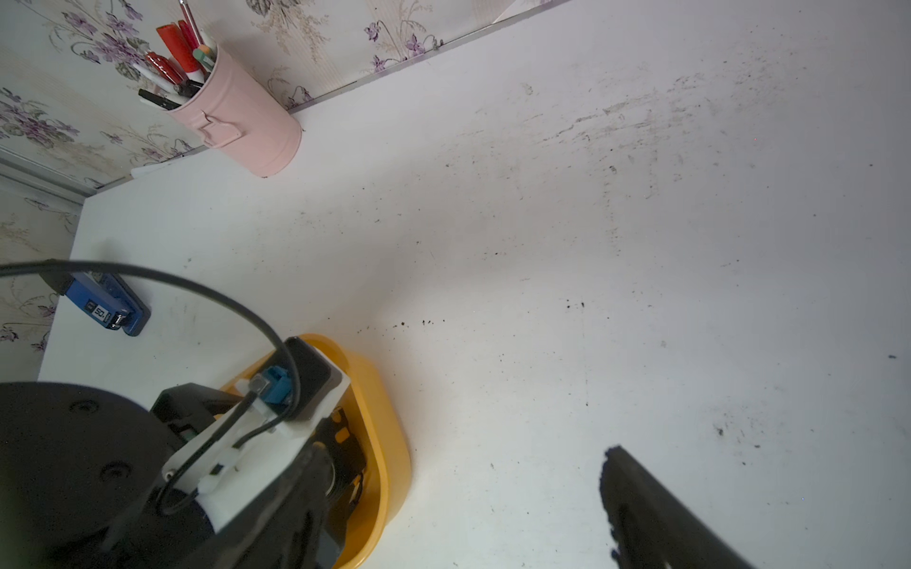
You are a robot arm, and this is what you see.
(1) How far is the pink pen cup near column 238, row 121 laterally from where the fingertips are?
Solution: Left by 25.5cm.
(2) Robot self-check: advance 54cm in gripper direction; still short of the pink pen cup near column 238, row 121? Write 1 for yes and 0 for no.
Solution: 0
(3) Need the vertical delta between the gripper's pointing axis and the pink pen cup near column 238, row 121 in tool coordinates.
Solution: Up by 7.9cm.
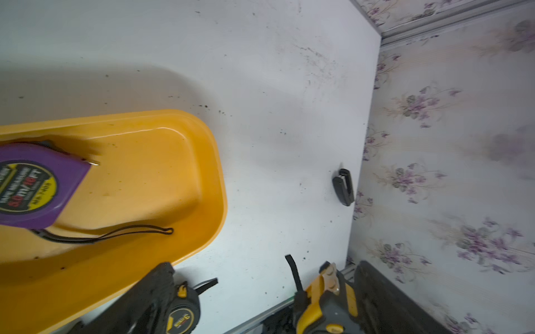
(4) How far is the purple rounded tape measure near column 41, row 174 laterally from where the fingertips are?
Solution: Left by 20.0cm.
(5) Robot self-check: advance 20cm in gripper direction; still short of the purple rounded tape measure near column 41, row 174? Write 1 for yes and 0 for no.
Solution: 0
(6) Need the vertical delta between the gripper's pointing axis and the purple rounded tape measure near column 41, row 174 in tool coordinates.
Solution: Up by 0.5cm.
